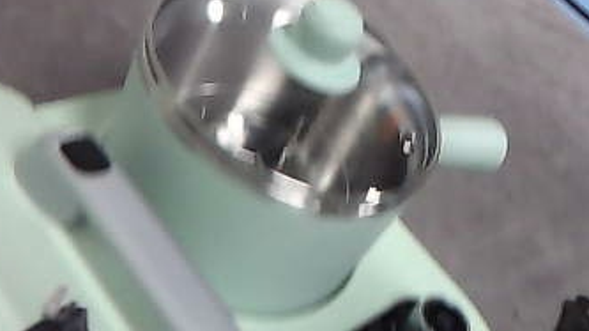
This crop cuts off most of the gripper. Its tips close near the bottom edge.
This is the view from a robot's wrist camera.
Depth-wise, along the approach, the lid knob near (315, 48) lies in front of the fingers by 25.6 centimetres.
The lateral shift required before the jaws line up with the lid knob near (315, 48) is 0.6 centimetres to the left.
